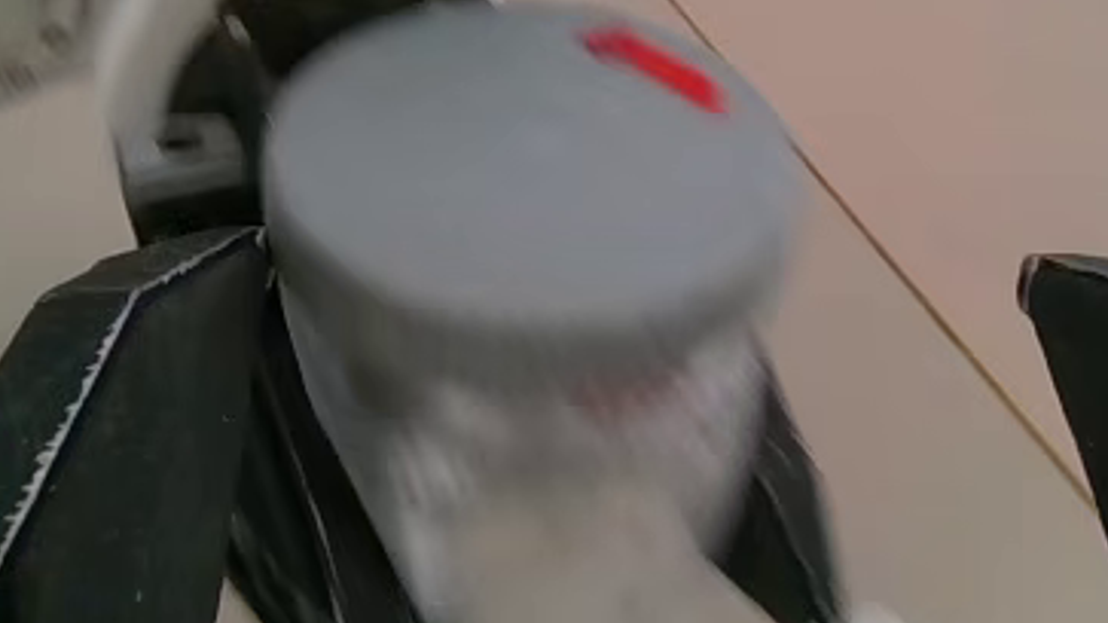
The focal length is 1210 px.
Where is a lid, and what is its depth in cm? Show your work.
Location: (526, 193)
Edges: (263, 183), (797, 207)
Apparent size = sqrt((797 - 263)**2 + (207 - 183)**2) = 535 px
True size ~ 4.6 cm
Depth = focal length * true size / apparent size = 1210 * 4.6 / 535 = 10.4 cm
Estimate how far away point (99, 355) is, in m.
0.07
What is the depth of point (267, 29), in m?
0.15
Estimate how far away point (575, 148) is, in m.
0.11
